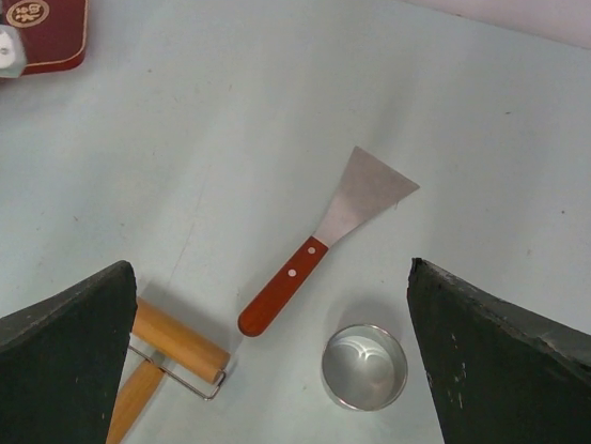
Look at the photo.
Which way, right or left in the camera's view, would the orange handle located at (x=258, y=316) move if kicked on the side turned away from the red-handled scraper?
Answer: right
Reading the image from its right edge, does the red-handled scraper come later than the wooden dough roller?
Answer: no
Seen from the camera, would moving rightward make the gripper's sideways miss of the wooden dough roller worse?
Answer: yes
